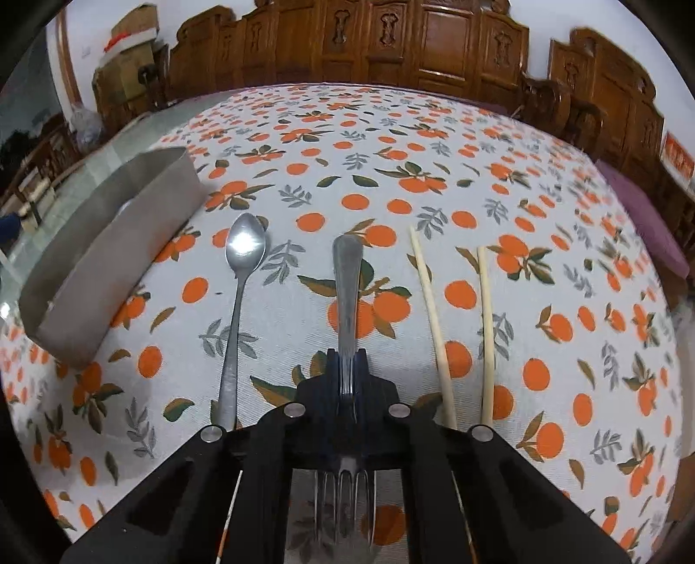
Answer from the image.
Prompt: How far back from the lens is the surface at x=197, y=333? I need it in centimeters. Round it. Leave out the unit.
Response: 14

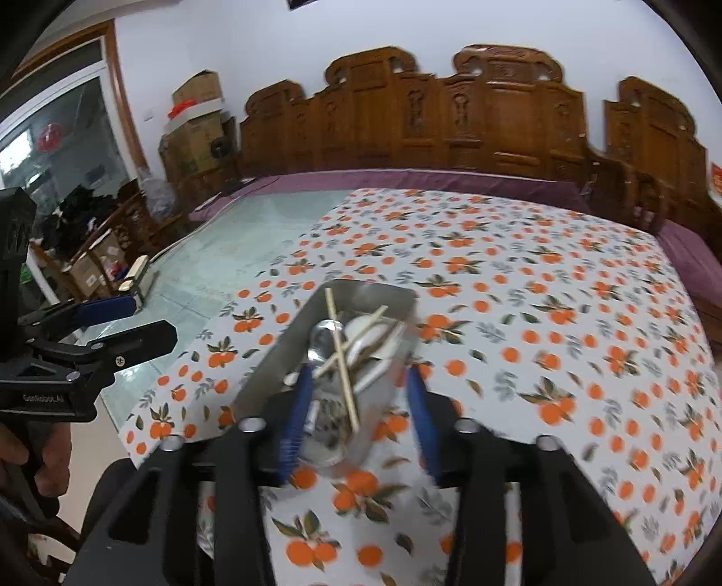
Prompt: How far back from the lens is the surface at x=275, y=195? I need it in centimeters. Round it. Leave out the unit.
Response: 88

